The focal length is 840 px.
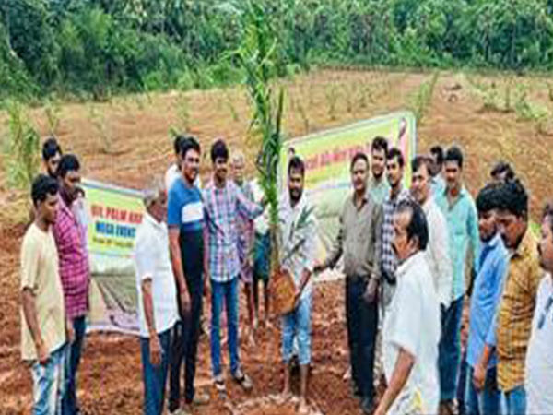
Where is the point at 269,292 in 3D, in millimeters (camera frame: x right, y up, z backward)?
(-52, -645, -6387)

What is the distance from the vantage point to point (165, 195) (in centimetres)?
481

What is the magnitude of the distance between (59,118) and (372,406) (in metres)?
14.6

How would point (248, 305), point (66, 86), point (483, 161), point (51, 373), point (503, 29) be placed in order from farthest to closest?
point (503, 29) > point (66, 86) > point (483, 161) > point (248, 305) > point (51, 373)

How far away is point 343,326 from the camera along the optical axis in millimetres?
7094

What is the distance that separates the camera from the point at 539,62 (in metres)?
36.8

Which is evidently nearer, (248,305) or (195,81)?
(248,305)

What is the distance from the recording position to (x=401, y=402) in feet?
11.4

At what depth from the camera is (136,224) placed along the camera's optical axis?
6.06 m

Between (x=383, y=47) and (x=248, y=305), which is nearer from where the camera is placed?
(x=248, y=305)

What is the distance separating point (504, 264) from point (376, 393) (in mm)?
1847

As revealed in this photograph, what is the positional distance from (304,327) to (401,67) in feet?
109

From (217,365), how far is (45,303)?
1.58m

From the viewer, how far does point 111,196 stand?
5.94 m

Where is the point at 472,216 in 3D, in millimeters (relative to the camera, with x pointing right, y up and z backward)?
(1279, -57, -5516)

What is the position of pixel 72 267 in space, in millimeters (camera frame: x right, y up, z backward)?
(-1182, -349, -4891)

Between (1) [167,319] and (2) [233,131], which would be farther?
(2) [233,131]

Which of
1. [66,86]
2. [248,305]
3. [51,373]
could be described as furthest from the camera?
[66,86]

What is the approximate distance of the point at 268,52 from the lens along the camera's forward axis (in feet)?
18.8

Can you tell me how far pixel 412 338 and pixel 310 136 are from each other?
3.24 m

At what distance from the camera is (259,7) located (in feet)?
19.0

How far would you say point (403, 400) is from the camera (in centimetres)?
347

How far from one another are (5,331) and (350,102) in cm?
1542
